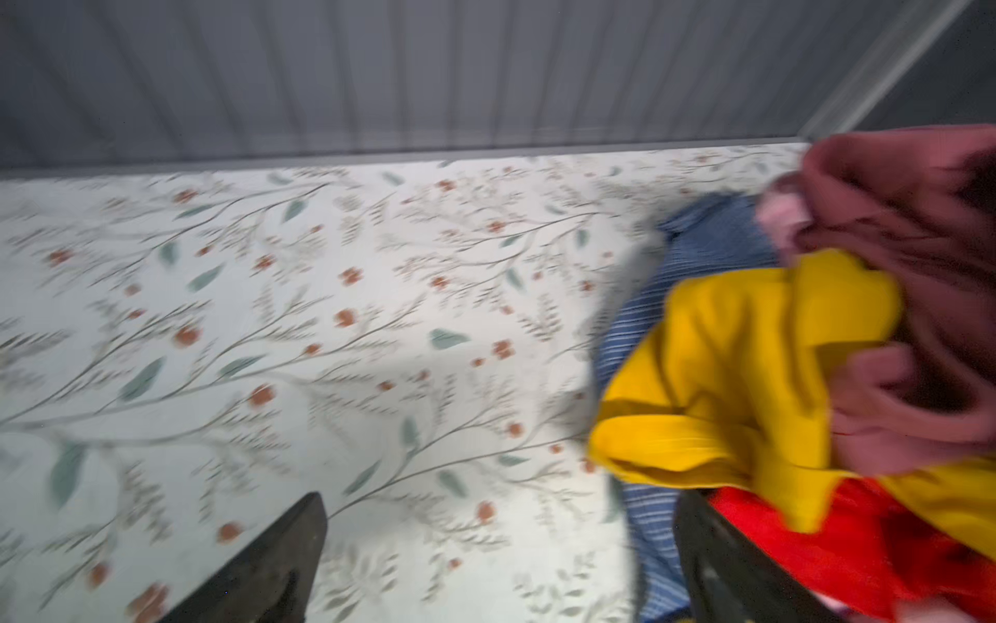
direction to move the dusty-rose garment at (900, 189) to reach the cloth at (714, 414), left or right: left
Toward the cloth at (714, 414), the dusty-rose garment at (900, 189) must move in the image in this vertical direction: down.
